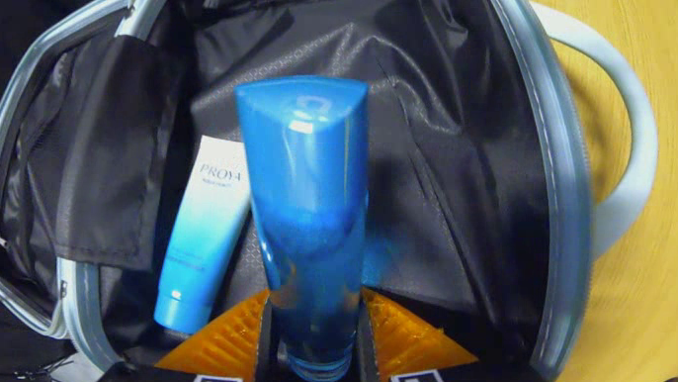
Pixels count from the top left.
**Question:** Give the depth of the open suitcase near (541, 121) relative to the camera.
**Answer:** Maybe 10.9 cm.

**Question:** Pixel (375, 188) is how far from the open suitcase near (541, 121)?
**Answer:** About 9.1 cm apart.

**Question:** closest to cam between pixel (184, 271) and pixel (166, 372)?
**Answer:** Pixel (166, 372) is nearer.

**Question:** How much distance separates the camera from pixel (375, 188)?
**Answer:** I'd say 16.6 cm.

